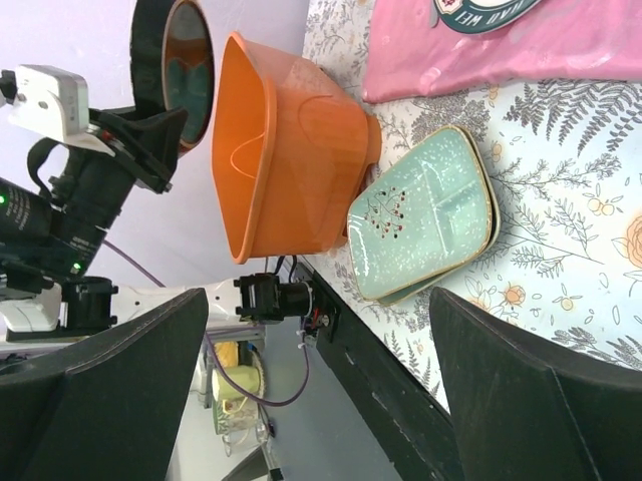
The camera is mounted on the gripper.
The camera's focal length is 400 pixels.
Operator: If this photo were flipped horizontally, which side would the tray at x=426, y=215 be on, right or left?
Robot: left
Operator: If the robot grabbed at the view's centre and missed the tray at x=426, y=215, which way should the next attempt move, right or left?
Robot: right
